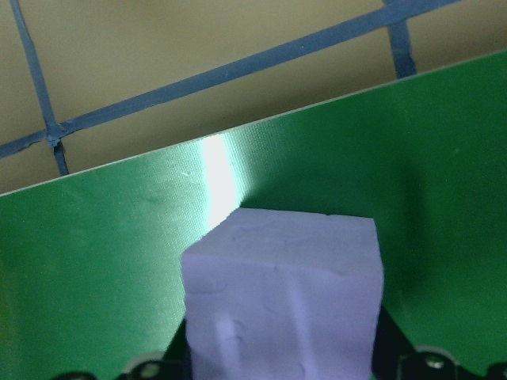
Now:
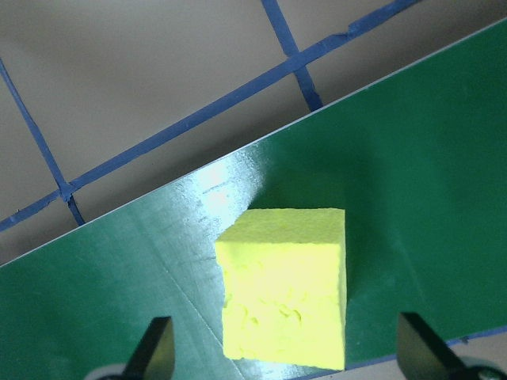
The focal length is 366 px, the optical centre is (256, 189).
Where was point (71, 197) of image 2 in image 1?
[59, 142]
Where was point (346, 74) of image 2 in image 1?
[461, 40]
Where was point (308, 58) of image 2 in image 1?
[412, 11]
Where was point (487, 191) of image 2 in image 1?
out of view
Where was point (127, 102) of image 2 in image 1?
[153, 31]
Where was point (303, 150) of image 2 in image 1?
[409, 123]
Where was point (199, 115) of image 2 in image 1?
[245, 64]
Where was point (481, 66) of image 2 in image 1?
out of view
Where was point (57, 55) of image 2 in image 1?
out of view
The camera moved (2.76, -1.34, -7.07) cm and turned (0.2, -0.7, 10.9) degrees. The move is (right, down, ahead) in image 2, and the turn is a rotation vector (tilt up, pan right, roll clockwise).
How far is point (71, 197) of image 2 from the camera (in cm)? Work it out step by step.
Same point in image 1: (59, 142)
Lens distortion: small
Without the rotation = (59, 142) rotated by (-0.2, 0.7, -10.9) degrees = (60, 181)
Parallax in y = 181 − 197 = -16 px
Pixels from centre = 181 − 189 = -8 px
Depth = (focal length × move down − pixels from centre × move ahead) / parallax = (366 × (-1.34) − (-8) × (-7.07)) / (-16) = (-490.44 − 56.56) / (-16) = -547 / (-16) = 34.2 cm
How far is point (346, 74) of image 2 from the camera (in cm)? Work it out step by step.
Same point in image 1: (461, 40)
Lens distortion: small
Without the rotation = (461, 40) rotated by (-0.2, 0.7, -10.9) degrees = (435, 4)
Parallax in x = 435 − 346 = 89 px
Pixels from centre = 435 − 256 = 179 px
Depth = (focal length × move right − pixels from centre × move ahead) / parallax = (366 × 2.76 − 179 × (-7.07)) / 89 = (1010.16 − (-1265.53)) / 89 = 2275.69 / 89 = 25.6 cm
